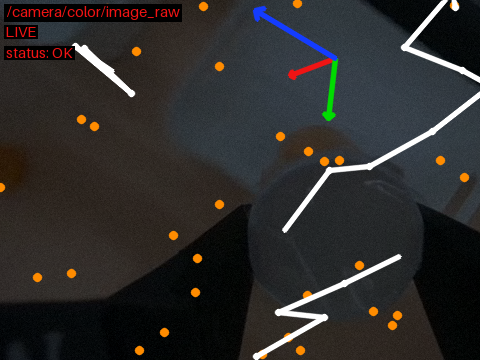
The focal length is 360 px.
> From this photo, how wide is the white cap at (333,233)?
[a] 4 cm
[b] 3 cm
a
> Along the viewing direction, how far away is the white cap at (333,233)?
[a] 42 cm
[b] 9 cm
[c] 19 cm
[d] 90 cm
b
